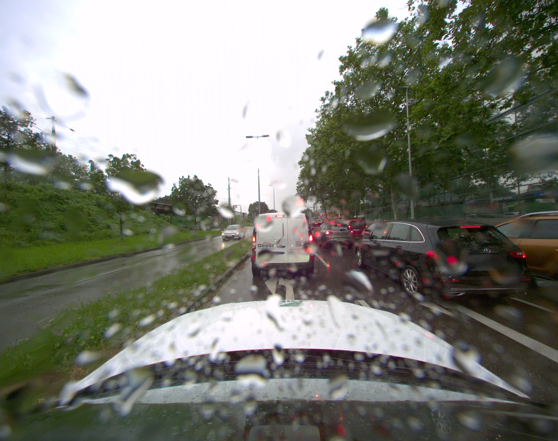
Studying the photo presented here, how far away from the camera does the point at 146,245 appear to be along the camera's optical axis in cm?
1574

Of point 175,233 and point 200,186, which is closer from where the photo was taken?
point 175,233

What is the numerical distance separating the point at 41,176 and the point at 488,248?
8541cm

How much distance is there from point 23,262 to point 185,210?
22613 mm

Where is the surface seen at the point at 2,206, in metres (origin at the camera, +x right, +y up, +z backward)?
(-21.61, 1.11, -17.00)

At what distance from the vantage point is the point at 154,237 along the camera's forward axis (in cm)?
2267

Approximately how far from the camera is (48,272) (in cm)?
874

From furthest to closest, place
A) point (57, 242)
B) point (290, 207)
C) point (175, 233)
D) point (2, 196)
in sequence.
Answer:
point (175, 233) > point (2, 196) > point (57, 242) > point (290, 207)

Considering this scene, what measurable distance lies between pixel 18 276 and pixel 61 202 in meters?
18.9

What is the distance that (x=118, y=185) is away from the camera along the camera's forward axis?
16448mm

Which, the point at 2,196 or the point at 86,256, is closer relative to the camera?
the point at 86,256

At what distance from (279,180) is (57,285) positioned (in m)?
11.4

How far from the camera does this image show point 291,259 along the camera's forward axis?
5.54m

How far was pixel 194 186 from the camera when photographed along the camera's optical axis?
3147 cm

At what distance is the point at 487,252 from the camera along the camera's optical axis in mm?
3518

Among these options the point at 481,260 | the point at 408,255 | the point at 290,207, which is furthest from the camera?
the point at 290,207

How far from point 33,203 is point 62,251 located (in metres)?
11.6

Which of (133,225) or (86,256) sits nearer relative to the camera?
(86,256)

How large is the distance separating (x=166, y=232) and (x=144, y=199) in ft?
29.8

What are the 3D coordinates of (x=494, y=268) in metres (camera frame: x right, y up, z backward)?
(3.58, -0.79, -3.44)

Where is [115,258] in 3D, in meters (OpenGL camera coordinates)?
(-9.18, -2.08, -12.09)

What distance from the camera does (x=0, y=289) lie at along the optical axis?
24.4 feet

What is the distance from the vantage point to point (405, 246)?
14.3 ft
